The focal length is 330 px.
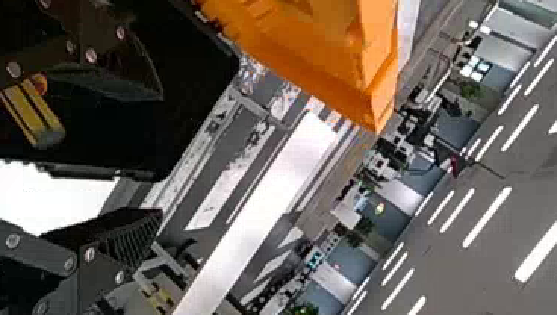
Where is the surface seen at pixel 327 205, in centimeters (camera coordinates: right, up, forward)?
(115.8, -112.7, 780.5)

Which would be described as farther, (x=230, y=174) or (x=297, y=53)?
(x=230, y=174)

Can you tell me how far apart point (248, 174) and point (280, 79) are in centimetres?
100.0

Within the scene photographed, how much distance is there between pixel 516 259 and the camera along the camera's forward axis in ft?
12.699

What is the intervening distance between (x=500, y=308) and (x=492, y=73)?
36.258ft

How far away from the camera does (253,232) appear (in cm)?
147.3

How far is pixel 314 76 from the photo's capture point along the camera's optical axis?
1.130 feet

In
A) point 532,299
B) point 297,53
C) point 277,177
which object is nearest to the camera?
point 297,53

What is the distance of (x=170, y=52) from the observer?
0.385m

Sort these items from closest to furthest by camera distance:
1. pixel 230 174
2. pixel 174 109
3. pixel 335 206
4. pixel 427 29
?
pixel 174 109, pixel 230 174, pixel 427 29, pixel 335 206

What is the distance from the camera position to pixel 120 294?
2498 mm

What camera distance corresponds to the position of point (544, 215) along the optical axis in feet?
13.134

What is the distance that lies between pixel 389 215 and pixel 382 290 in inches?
173.34

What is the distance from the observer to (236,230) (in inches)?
49.95

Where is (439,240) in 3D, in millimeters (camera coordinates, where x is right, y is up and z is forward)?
(3693, -1895, 7590)

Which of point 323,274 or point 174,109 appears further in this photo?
point 323,274

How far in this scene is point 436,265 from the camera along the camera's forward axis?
655.2cm

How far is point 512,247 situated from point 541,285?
1146 millimetres

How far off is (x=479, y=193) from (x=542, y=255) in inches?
163.69

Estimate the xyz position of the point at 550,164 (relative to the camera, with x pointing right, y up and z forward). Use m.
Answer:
(3.893, -0.098, 4.752)

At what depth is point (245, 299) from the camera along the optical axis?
7.537 meters

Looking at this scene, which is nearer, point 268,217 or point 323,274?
point 268,217

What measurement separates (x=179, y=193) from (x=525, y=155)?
21.039ft
